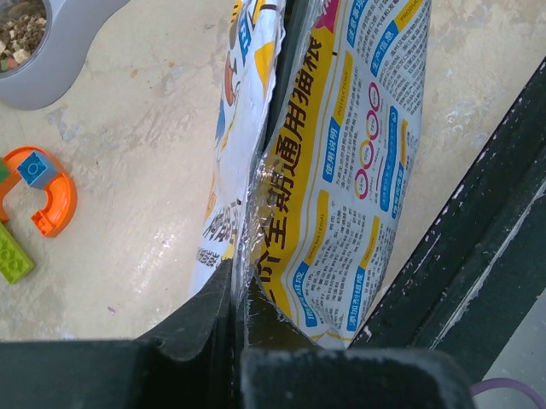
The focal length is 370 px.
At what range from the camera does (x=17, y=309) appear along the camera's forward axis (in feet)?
1.39

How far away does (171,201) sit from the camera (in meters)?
0.42

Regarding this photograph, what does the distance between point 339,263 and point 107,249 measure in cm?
31.5

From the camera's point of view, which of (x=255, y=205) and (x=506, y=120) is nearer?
(x=255, y=205)

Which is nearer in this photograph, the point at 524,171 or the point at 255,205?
the point at 255,205

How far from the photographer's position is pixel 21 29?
0.46m

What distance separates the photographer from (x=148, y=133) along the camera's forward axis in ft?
1.45

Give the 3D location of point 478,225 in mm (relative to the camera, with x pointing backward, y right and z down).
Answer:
(-369, 203, 21)

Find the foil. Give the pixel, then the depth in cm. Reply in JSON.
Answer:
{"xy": [343, 153], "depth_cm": 20.4}

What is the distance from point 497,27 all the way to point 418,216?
0.23 meters

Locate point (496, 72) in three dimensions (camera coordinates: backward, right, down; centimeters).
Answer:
(-39.9, 23.8, -14.1)

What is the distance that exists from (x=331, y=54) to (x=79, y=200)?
374 millimetres

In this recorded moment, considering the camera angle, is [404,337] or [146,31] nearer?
[404,337]

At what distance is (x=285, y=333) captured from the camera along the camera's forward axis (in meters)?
0.08

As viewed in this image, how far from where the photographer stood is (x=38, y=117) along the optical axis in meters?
0.47

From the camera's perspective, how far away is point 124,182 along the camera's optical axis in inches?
17.06

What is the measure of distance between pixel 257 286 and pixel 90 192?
15.54 inches

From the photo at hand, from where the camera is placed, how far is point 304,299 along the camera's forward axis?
0.19 m
